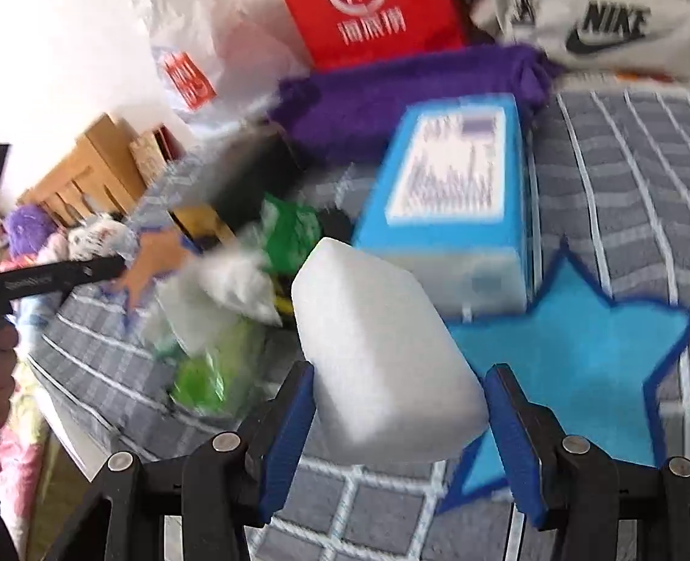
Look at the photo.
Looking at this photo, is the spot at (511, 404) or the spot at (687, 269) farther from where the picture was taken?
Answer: spot at (687, 269)
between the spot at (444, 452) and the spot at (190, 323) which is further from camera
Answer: spot at (190, 323)
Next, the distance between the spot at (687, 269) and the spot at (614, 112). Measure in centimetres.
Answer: 20.8
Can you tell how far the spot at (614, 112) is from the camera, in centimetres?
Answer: 26.9
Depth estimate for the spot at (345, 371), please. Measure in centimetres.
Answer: 10.7
